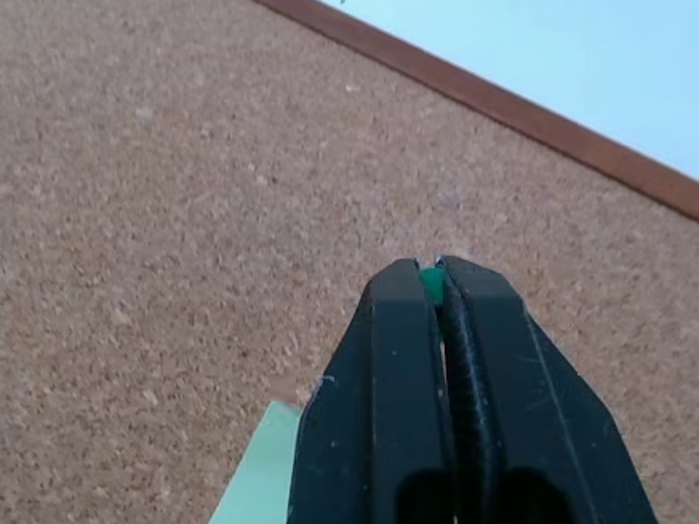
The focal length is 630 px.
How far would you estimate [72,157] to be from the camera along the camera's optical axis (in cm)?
20.2

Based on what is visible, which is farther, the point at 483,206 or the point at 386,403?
the point at 483,206

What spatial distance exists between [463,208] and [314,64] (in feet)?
0.297

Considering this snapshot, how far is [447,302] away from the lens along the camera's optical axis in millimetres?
85

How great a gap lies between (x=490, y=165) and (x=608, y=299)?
0.199 ft

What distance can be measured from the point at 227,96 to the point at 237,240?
0.070 metres

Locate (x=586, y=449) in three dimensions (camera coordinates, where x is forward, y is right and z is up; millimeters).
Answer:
(63, 24, -19)

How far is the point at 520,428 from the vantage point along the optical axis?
6.3cm

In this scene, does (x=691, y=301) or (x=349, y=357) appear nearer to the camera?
(x=349, y=357)

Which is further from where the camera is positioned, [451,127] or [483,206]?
[451,127]

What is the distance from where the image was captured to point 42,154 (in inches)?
7.95

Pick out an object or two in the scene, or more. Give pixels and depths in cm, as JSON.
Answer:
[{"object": "green pushpin", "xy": [429, 283], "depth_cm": 8.9}]

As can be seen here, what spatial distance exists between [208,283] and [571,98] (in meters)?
0.170

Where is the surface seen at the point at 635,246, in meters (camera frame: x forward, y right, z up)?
(0.192, 0.089, 0.005)

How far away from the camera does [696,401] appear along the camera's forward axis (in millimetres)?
160

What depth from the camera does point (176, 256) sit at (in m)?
0.179

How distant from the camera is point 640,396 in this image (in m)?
0.160

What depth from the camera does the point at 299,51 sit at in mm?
248
